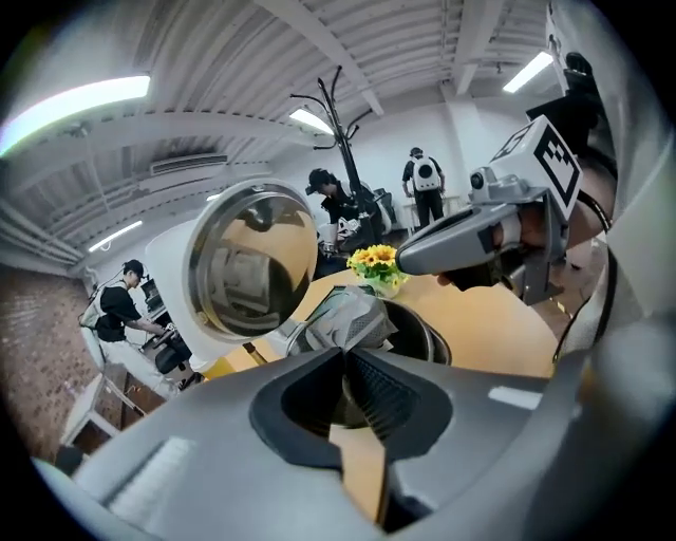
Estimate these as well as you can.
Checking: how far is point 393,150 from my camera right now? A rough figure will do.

266 cm

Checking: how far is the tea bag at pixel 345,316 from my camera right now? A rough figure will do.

12 cm

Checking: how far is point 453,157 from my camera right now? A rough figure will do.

226 cm

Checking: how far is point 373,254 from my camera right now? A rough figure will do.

48 cm

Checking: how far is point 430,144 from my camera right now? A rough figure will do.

233 cm

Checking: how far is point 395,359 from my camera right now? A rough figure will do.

8 cm

